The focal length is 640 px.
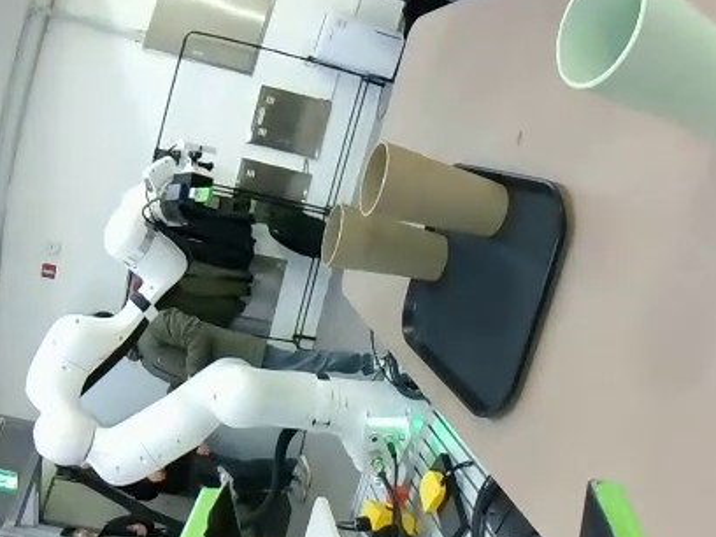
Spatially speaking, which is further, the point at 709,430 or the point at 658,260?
the point at 658,260

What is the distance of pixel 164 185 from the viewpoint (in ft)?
3.64

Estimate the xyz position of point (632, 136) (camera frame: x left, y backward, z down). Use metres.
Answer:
(-0.246, -0.533, -0.124)

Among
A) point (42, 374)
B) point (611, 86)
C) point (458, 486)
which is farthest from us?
point (42, 374)

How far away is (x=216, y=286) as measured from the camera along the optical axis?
13.905 ft

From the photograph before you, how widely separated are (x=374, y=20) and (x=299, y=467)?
3366mm

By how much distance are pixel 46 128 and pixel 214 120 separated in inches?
47.54

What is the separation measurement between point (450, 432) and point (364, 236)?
0.42 metres

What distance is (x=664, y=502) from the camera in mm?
403

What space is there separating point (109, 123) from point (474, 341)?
4.04 meters

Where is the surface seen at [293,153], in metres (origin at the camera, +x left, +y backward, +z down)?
(0.460, -4.507, -0.825)

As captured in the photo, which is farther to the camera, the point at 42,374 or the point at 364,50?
the point at 364,50

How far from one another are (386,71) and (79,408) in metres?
3.75

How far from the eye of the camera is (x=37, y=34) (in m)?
3.72

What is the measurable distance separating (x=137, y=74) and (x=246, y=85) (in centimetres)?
77.1

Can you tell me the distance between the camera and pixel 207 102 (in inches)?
168.57

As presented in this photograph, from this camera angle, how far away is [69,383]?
107.4 cm

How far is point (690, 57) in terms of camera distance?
12.42 inches

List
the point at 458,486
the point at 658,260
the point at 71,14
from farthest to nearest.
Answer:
the point at 71,14 → the point at 458,486 → the point at 658,260

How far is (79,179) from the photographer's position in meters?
4.18

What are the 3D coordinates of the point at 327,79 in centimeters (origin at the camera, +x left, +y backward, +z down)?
(22.8, -444.6, -135.5)

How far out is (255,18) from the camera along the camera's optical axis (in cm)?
421.9

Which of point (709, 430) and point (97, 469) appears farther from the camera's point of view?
point (97, 469)
